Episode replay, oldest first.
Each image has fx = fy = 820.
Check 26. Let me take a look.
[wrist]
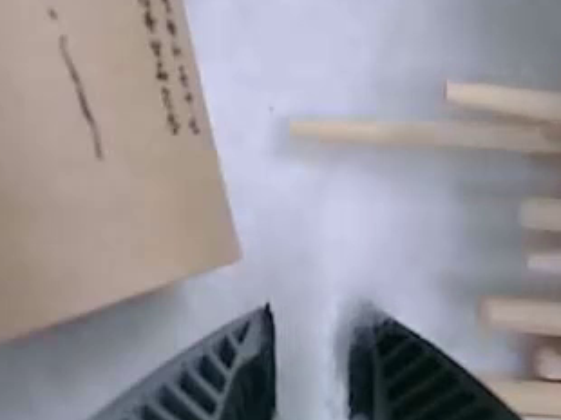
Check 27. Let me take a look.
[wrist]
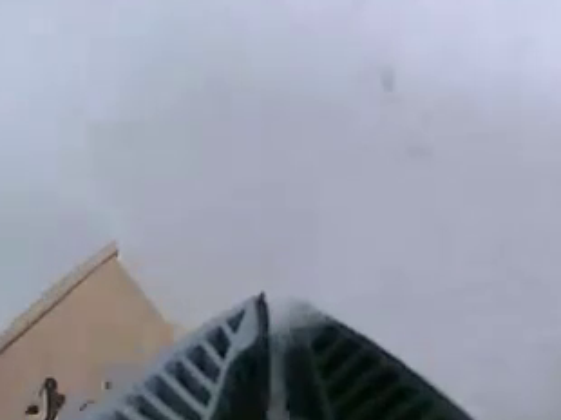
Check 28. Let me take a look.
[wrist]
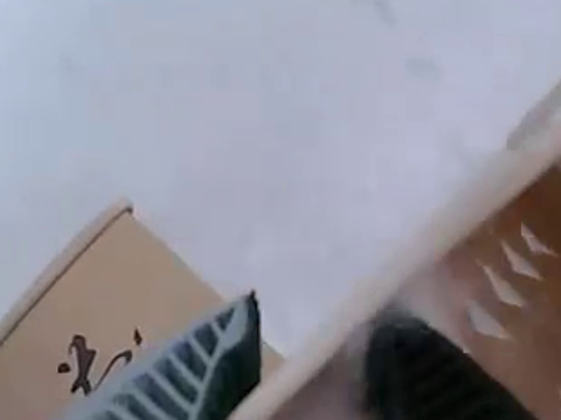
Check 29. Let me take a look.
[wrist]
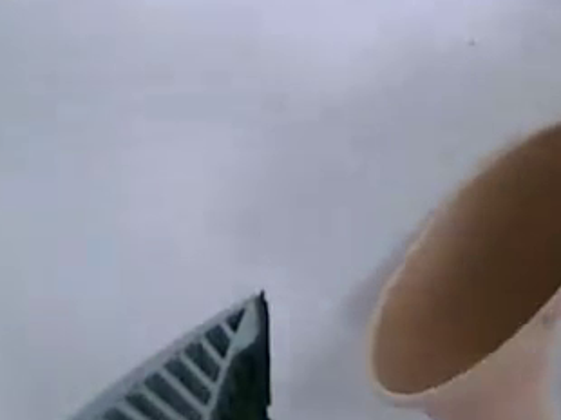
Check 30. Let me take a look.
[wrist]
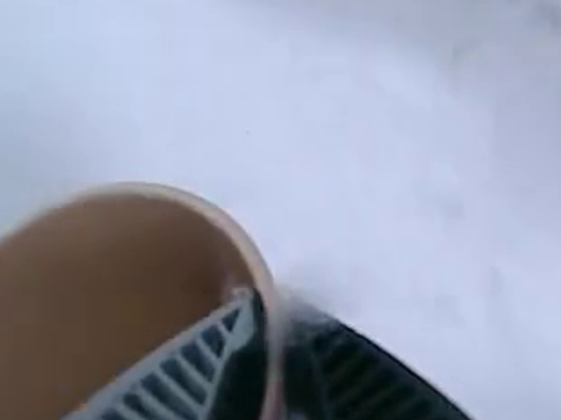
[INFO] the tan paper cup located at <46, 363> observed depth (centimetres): 18.4
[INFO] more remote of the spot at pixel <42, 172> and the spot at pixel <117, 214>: spot at pixel <42, 172>
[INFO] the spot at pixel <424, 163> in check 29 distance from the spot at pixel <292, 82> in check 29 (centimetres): 3.9
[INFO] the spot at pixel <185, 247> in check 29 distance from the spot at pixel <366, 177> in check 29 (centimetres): 4.9
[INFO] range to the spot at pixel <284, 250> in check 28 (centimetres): 25.6
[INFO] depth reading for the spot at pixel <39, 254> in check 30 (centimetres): 17.7
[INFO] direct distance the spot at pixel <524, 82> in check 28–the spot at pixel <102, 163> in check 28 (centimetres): 13.2
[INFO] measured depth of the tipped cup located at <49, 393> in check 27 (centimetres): 20.8
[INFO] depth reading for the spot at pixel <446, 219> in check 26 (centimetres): 15.6
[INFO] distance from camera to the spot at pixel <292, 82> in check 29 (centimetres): 19.6
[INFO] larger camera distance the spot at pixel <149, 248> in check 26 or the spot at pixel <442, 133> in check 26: spot at pixel <442, 133> in check 26
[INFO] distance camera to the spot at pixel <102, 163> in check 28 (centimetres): 26.3
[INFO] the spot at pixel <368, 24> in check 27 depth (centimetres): 24.9
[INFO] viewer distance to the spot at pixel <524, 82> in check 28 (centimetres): 23.3
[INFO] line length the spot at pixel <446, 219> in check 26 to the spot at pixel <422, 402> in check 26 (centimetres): 4.7
